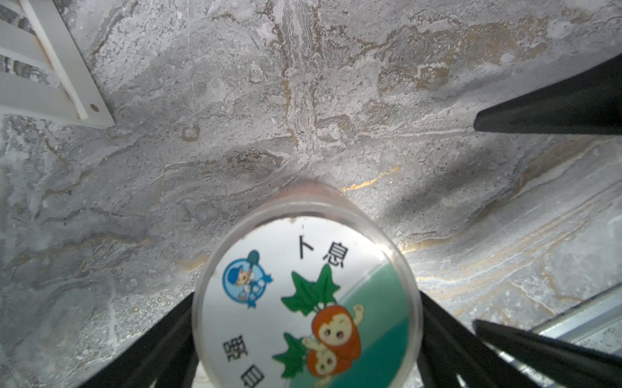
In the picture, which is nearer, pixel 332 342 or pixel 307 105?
pixel 332 342

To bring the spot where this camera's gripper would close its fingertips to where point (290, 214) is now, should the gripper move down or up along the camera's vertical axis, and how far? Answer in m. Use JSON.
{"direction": "up", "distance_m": 0.040}

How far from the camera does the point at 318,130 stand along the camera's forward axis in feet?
0.52

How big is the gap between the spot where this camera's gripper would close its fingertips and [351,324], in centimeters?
2.5

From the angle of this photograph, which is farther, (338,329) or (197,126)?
(197,126)

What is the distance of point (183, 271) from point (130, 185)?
7.2 centimetres

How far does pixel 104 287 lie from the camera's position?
6.63 inches

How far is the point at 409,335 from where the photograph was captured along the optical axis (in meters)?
0.08

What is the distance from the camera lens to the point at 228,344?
3.01 inches

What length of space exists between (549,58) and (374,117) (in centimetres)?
12.6

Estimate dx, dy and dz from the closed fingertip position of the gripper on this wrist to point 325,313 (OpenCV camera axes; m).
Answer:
(0.007, -0.007, -0.019)

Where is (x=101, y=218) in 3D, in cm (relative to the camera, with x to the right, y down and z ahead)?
(-15.5, 2.6, 16.5)

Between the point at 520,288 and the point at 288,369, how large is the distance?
188 mm

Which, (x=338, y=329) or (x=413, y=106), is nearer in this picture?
(x=338, y=329)

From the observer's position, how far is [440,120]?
15.5 centimetres

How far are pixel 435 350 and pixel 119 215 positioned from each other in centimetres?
20.9

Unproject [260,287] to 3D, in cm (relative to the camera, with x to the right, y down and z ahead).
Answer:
(-1.6, 3.5, 7.7)

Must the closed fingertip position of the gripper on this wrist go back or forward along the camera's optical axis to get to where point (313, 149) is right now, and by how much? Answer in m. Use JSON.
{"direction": "forward", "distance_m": 0.063}

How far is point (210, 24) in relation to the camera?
15.3 centimetres

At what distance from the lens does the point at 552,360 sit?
0.324 feet

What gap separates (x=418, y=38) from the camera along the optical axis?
15.2cm

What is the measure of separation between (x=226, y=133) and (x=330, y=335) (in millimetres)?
135

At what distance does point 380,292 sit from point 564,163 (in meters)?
0.18

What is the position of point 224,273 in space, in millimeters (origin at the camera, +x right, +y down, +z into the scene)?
(-29, 30, 77)

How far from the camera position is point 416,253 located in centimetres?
16.2
